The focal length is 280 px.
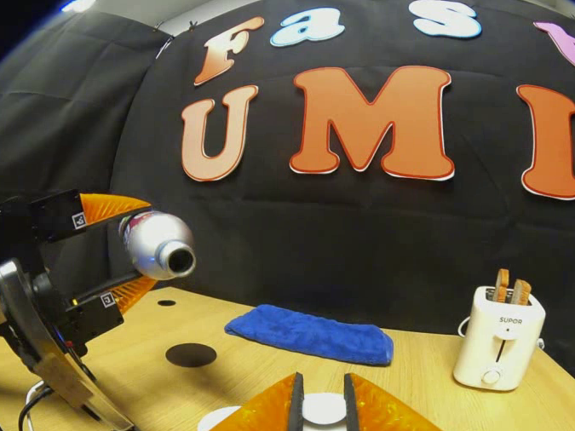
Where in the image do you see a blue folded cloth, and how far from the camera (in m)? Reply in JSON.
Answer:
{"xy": [311, 334], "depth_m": 0.489}

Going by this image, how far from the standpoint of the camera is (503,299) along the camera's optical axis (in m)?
0.30

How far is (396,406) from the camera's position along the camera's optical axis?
84 mm

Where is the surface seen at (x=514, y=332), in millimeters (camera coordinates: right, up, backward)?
(288, -158, -225)

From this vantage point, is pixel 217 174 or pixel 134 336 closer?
pixel 134 336

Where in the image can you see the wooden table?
(539, 429)

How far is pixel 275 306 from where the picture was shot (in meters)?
0.65

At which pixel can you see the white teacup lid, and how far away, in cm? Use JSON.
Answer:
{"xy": [324, 412], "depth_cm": 9.0}

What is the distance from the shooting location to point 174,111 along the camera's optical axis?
0.83 m

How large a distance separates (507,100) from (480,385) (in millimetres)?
586

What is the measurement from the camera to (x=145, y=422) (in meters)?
0.20

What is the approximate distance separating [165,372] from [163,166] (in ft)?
2.33

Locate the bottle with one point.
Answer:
(160,244)

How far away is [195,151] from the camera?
75.8cm

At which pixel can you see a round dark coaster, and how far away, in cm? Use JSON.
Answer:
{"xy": [190, 355], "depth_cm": 39.9}

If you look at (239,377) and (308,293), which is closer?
(239,377)

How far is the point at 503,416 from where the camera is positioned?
16.6 centimetres

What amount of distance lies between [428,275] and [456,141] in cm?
30.9

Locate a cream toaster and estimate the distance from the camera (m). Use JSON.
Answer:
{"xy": [499, 337], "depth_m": 0.235}

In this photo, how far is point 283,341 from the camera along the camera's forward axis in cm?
46.5

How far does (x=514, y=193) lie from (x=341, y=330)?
469mm

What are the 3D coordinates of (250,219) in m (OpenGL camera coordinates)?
(-0.091, -0.009, -0.669)
